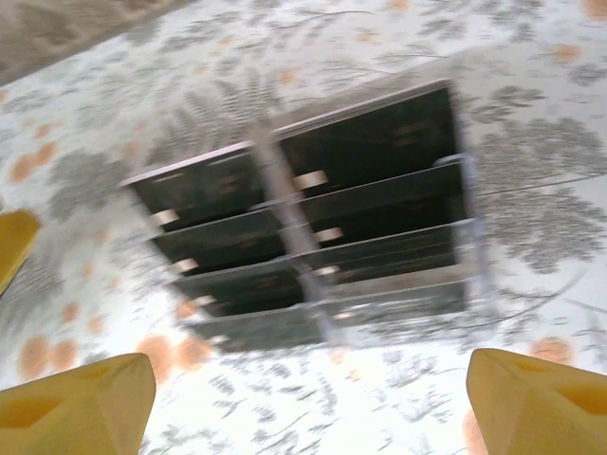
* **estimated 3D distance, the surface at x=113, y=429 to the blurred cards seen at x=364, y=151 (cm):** 14.9
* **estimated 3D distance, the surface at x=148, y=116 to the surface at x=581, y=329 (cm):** 42.0
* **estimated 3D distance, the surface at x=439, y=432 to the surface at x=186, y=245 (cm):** 19.1
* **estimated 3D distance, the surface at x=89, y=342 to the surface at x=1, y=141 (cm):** 34.0
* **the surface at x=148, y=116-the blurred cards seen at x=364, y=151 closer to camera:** blurred cards seen at x=364, y=151
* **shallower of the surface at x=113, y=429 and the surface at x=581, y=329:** surface at x=113, y=429
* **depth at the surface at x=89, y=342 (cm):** 33.9
